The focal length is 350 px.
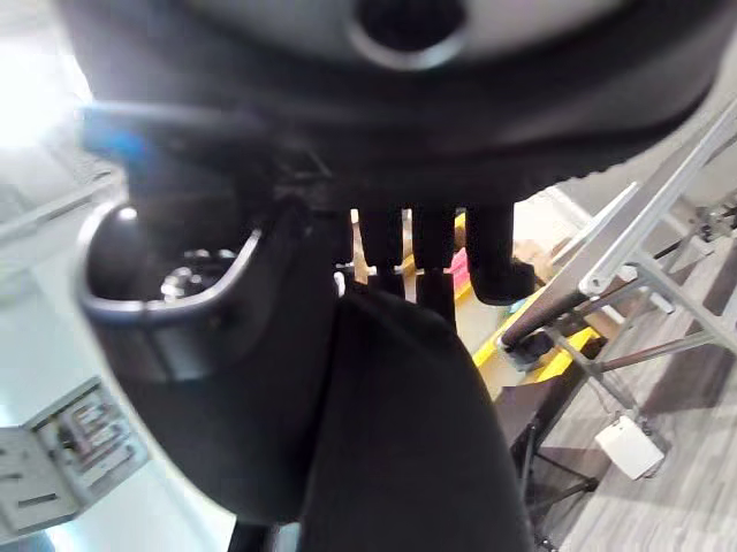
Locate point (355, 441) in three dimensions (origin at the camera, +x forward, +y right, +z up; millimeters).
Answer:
(54, -3, -25)

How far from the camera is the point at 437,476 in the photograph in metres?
0.052

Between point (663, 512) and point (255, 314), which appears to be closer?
point (255, 314)

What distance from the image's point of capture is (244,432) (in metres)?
0.051

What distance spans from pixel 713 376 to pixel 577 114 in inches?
66.84

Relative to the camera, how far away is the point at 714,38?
4.3cm

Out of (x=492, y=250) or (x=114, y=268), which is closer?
(x=114, y=268)

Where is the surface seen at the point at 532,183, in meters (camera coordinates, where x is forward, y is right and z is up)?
(0.061, 0.027, 0.017)

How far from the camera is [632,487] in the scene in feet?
3.690

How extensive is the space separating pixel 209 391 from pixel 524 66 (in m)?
0.059

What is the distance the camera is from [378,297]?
0.072m

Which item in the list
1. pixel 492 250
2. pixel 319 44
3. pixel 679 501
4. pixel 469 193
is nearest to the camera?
pixel 319 44

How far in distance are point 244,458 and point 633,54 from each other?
7.8cm

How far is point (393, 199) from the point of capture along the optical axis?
6.3 centimetres

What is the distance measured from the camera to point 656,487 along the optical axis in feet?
3.446

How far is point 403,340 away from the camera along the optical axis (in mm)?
64

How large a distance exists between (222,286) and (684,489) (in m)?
1.418

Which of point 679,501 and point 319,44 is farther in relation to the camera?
point 679,501

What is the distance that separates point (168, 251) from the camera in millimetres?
50

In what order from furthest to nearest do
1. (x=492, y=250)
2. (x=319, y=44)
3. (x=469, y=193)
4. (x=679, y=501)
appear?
(x=679, y=501)
(x=492, y=250)
(x=469, y=193)
(x=319, y=44)

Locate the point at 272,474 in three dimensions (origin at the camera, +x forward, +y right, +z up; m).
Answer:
(0.057, -0.017, -0.031)

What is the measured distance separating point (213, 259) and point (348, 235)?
0.070 metres
